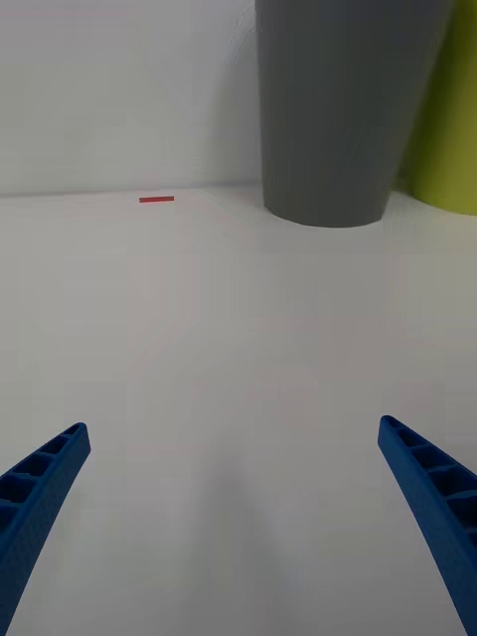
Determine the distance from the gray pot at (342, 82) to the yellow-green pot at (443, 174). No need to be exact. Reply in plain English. Straight-line distance, the gray pot at (342, 82) to the yellow-green pot at (443, 174): 0.21 m.
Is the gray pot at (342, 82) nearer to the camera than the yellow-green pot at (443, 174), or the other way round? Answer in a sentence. Between the yellow-green pot at (443, 174) and the gray pot at (342, 82), the one that comes first in depth is the gray pot.
